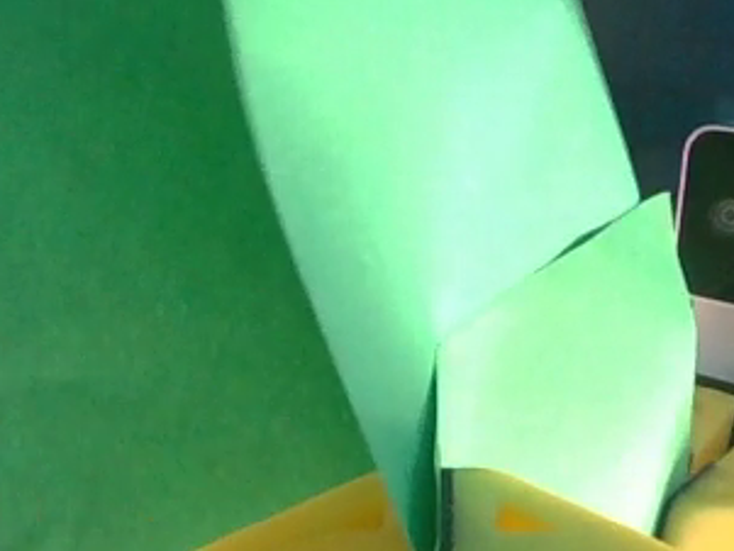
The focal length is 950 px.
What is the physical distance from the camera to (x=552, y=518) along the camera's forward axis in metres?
0.080

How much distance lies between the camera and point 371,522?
81 millimetres

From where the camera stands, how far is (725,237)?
0.220 m

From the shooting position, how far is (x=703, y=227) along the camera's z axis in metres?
0.223

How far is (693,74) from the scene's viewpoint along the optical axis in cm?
58.6

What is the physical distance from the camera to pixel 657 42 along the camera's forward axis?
0.586 m

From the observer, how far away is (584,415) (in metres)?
0.123

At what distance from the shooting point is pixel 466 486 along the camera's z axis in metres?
0.086
